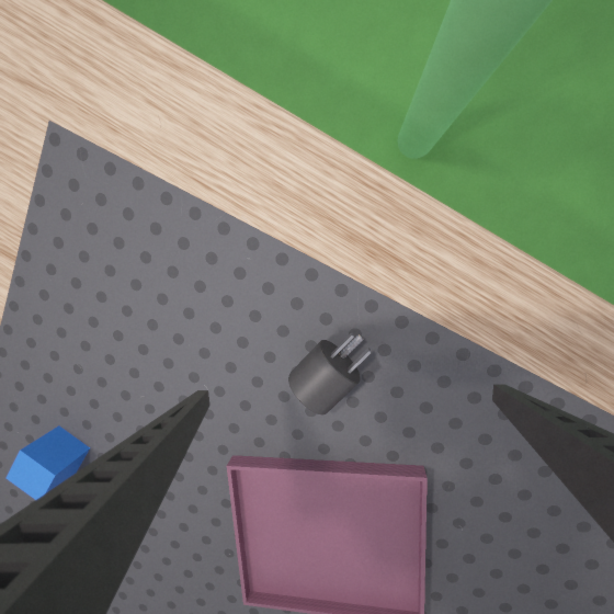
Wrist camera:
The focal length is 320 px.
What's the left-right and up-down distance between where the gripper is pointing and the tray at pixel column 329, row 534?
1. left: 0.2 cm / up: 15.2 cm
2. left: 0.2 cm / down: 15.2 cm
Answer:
2
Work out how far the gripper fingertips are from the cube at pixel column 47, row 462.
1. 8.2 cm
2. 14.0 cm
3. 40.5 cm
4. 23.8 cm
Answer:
4
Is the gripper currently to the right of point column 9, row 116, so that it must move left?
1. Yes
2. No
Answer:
1
